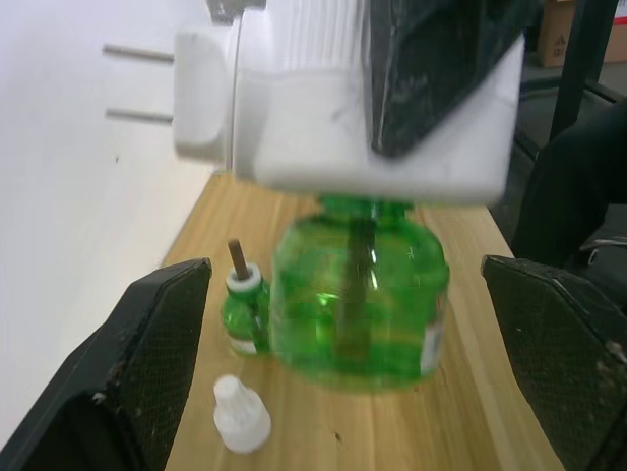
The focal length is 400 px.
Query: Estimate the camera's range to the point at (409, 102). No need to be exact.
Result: 0.06m.
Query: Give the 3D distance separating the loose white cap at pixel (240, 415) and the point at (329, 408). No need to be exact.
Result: 0.05m.
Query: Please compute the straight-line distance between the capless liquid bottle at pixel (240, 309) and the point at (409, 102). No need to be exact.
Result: 0.19m.
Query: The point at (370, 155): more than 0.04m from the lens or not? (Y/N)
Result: Y.
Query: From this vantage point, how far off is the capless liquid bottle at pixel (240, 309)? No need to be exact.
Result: 0.23m.
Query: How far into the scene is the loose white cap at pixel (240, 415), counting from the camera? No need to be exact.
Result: 0.19m.
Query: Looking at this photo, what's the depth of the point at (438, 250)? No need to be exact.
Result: 0.09m.
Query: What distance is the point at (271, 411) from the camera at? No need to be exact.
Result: 0.21m.
